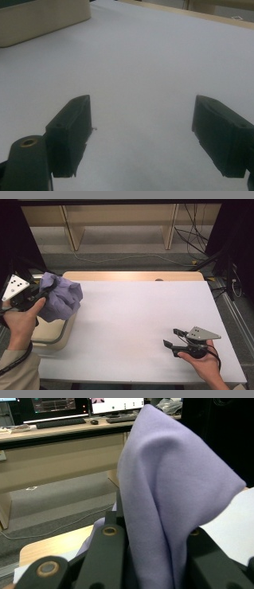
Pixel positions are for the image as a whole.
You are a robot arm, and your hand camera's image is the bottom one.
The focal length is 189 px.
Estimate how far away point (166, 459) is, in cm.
6.8
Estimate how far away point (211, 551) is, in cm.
6.6
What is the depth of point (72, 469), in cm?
166.7
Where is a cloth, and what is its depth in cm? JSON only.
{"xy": [169, 497], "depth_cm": 6.7}
